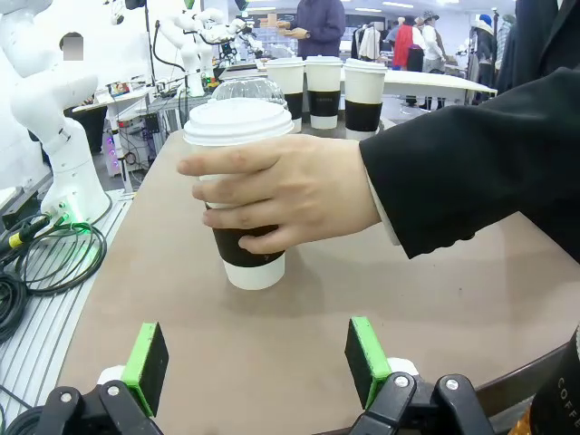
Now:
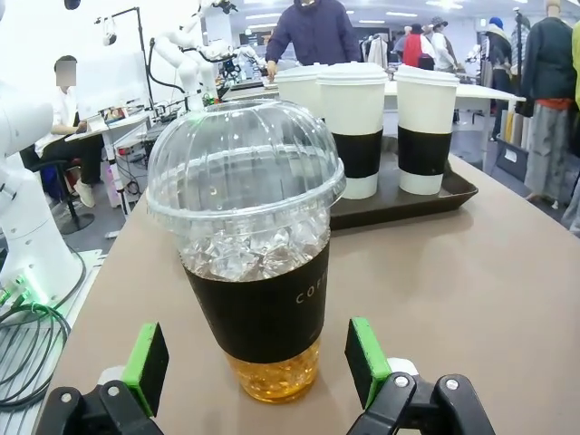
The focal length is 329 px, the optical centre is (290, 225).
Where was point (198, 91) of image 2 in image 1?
[198, 71]
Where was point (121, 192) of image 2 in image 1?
[122, 160]
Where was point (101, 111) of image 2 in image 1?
[108, 85]
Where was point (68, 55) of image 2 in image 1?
[74, 32]
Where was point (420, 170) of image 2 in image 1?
[358, 128]
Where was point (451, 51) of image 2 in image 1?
[441, 43]
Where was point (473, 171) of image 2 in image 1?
hidden
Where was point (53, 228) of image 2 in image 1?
[92, 167]
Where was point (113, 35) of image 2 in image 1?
[121, 16]
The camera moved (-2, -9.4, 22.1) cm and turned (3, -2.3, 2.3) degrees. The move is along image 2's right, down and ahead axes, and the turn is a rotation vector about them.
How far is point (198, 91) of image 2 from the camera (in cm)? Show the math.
In image 1: (198, 71)
Lens distortion: too large to triangulate
Depth ≈ 210.6 cm
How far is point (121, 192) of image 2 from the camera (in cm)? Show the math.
In image 1: (122, 160)
Lens distortion: too large to triangulate
Depth ≈ 217.0 cm
